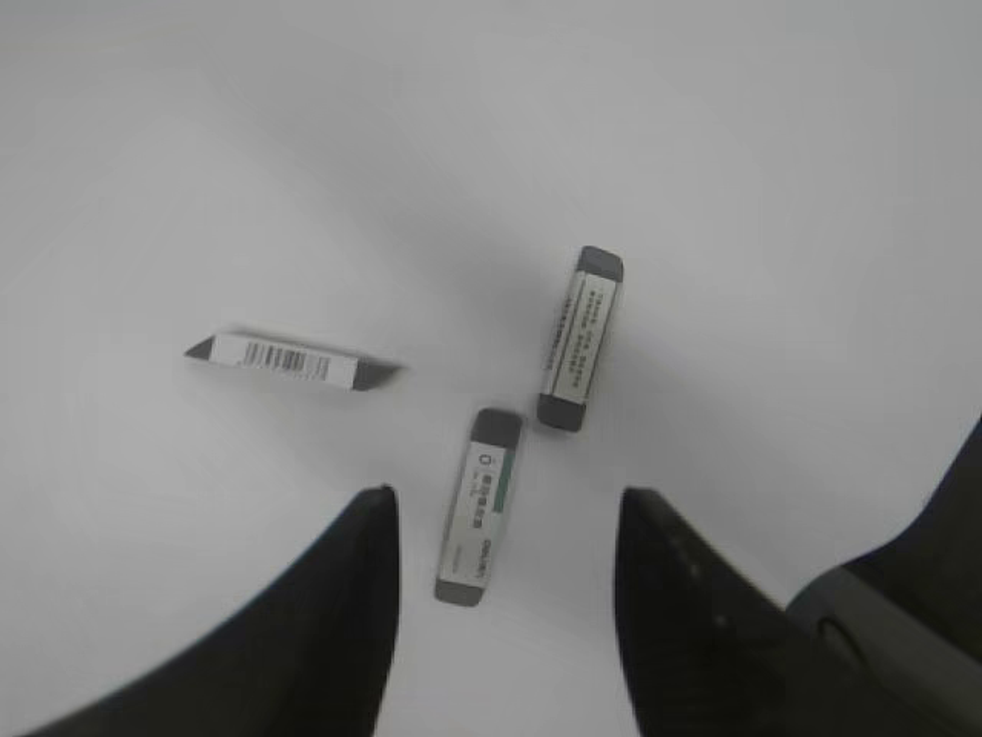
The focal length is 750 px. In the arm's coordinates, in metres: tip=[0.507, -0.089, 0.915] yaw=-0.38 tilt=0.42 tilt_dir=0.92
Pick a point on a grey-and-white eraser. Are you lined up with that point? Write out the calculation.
Grey-and-white eraser: at (599, 275)
Where the gripper would land: (451, 459)
Offset right in the picture ≈ 0.050 m
Offset up in the picture ≈ 0.064 m
Picture right, in the arm's axes = (cos(yaw), sin(yaw)) = (cos(-0.38), sin(-0.38)) = (0.929, -0.371)
Picture up, in the arm's axes = (-sin(yaw), cos(yaw)) = (0.371, 0.929)
Move = offset right · picture right + offset up · picture up = 0.050 · (0.929, -0.371) + 0.064 · (0.371, 0.929) = (0.070, 0.041) m
Goal = tip + move = (0.507, -0.089) + (0.070, 0.041) = (0.577, -0.048) m
Distance to move = √(0.070² + 0.041²) = 0.081 m
Lined up (within 0.02 m)? 0.081 ≥ 0.02, so no
